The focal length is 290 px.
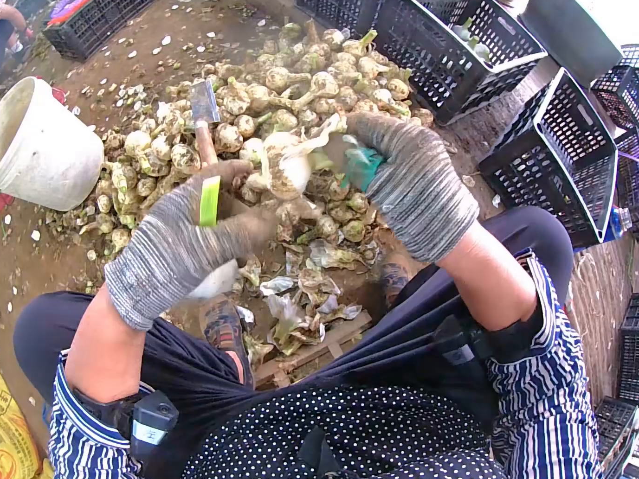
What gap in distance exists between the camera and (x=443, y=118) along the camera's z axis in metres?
0.60

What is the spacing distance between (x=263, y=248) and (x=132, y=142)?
14.81 inches

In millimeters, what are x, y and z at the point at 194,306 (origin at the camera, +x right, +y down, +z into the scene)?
(-278, 152, 586)

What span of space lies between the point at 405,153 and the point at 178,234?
156 millimetres

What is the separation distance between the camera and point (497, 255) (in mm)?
177

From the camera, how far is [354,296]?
65.0cm

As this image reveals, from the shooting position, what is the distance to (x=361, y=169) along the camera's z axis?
182mm

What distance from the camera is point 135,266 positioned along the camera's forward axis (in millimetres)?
156

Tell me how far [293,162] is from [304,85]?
0.41 meters

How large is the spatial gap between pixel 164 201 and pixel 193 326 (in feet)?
1.64

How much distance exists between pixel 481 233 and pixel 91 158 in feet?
2.63

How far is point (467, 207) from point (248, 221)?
0.14 m

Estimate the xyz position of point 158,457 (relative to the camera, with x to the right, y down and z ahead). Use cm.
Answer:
(-17.5, 25.2, 21.6)

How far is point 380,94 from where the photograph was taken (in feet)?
1.67

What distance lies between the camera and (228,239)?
7.00 inches

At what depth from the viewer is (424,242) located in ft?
0.58

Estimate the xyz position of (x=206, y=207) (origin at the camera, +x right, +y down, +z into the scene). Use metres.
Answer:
(-0.074, -0.021, 0.177)

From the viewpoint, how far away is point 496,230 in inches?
11.11
